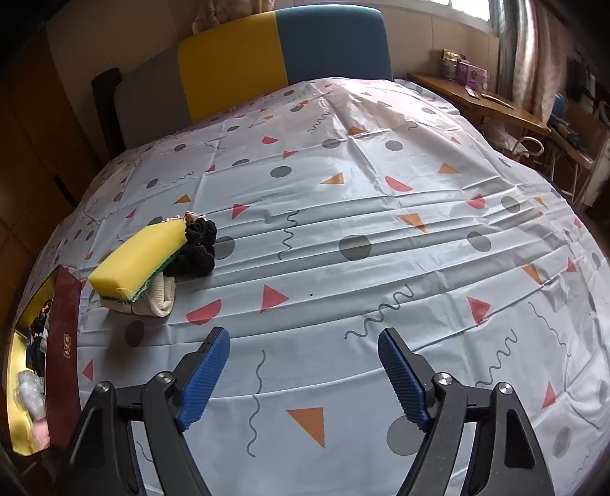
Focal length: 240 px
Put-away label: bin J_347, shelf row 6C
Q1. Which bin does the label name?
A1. Bin J_347

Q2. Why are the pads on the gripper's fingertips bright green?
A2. The pads on the gripper's fingertips are blue, not green.

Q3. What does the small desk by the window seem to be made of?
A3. Wood

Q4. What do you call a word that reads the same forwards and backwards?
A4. A palindrome

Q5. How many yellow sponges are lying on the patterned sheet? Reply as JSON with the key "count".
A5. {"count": 1}

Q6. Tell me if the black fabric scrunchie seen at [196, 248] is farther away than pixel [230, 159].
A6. No

